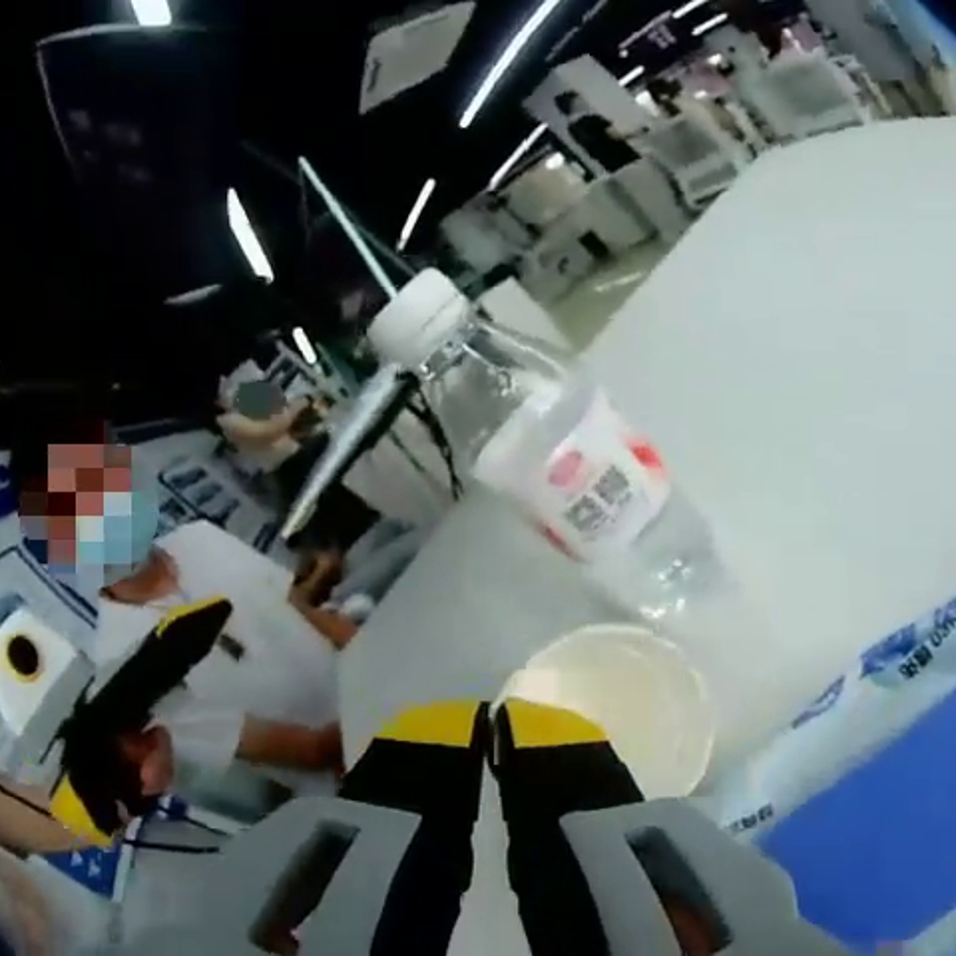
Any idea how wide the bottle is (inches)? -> 1.9 inches.
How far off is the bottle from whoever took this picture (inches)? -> 5.0 inches.
